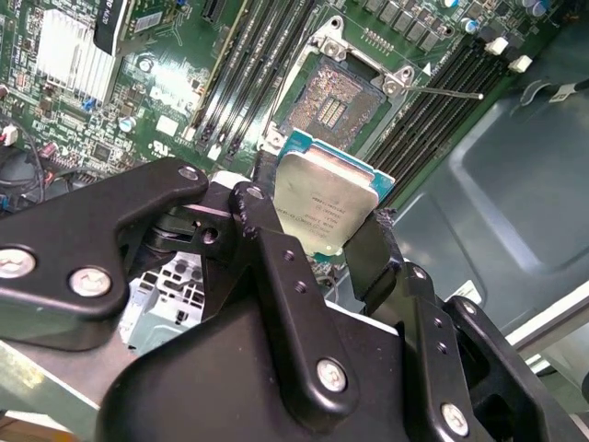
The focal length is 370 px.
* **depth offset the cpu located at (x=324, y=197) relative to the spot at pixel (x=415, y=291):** 0.031 meters
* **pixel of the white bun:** Can't see any white bun
